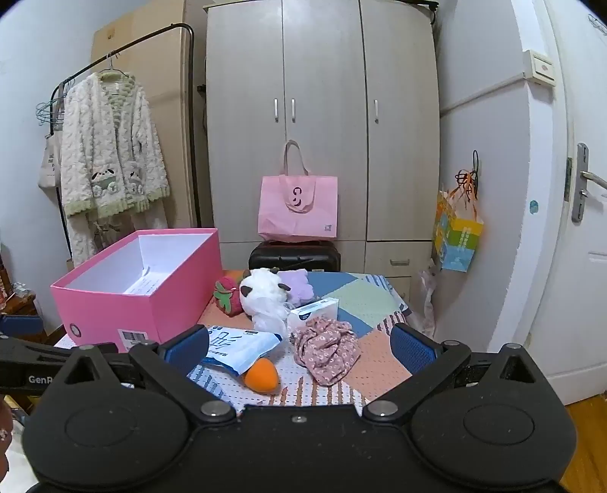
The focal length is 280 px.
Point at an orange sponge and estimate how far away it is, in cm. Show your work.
Pixel: (262, 376)
Edge pixels: (250, 366), (275, 392)
Size in pixels = sqrt((275 - 250)^2 + (392 - 366)^2) = 36 px
Real size ≈ 3.9 cm
Depth = focal length * real size / size in pixels = 280 * 3.9 / 36 = 30.3 cm
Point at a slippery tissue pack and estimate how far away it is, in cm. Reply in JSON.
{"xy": [243, 347], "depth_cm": 31.7}
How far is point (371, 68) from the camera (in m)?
0.996
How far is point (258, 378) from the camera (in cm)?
28.8
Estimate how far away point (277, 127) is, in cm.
111.7
